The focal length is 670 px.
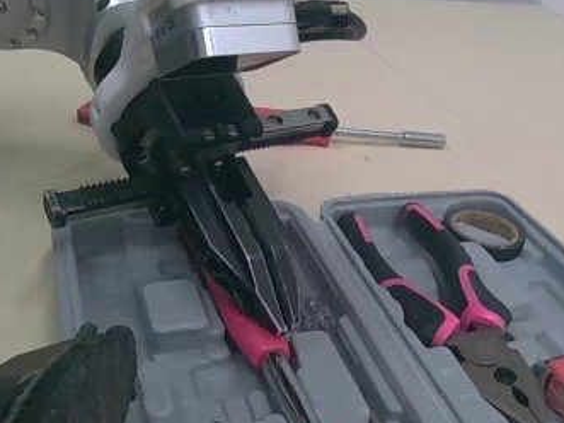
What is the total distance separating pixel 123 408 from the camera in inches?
3.76

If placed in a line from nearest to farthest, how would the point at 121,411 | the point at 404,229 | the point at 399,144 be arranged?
the point at 121,411, the point at 404,229, the point at 399,144

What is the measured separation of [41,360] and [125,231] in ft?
0.776

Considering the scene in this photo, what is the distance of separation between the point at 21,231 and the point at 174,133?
0.377 feet

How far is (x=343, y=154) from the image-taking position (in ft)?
1.469

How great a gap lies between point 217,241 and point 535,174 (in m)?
0.290

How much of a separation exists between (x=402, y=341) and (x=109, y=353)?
19.4 cm

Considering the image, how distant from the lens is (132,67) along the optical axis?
10.04 inches

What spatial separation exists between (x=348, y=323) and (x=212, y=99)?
0.336 ft

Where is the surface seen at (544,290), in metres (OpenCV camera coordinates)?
(0.129, 0.038, 0.317)

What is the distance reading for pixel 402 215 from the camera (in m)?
0.354

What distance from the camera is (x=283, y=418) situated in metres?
0.224

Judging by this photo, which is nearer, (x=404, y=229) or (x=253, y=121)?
(x=253, y=121)

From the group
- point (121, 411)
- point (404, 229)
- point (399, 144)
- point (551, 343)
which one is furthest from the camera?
point (399, 144)

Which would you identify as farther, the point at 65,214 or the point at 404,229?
the point at 404,229

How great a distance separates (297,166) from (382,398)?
209mm

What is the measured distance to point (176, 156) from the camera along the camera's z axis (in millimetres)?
258

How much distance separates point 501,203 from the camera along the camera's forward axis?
1.223 ft

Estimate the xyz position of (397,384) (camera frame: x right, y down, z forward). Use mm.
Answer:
(43, 63, 240)

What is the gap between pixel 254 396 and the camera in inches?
9.29

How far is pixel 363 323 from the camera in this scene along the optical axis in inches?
10.44

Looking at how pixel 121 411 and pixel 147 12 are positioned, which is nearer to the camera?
pixel 121 411

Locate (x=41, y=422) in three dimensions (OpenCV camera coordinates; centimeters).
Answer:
(-2.4, 2.1, 6.7)
